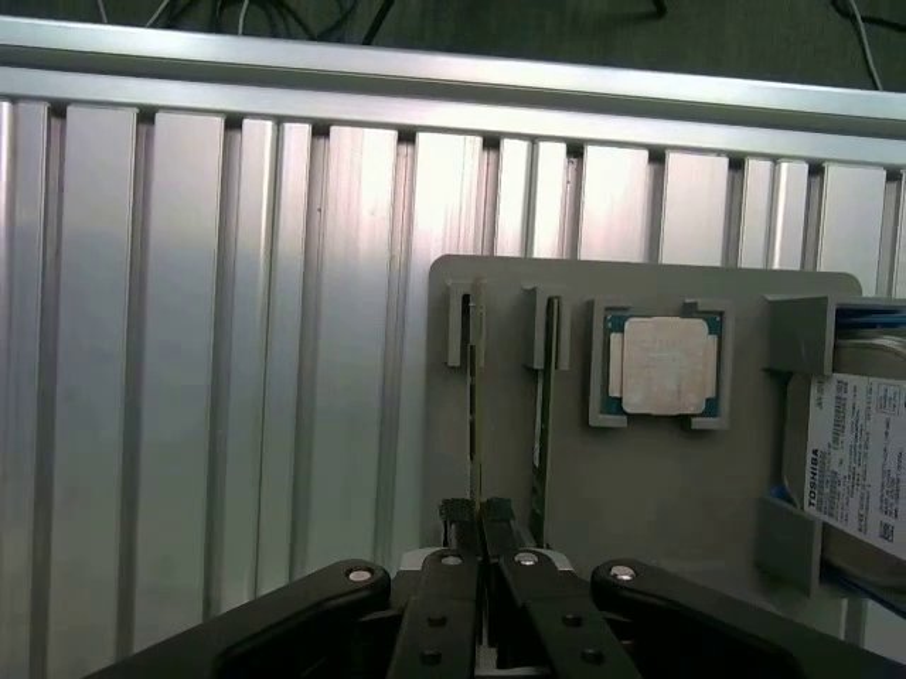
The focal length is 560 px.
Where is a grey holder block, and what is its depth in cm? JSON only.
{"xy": [787, 534], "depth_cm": 24.3}
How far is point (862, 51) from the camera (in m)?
1.122
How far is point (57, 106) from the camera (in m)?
0.255
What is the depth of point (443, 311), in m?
0.257
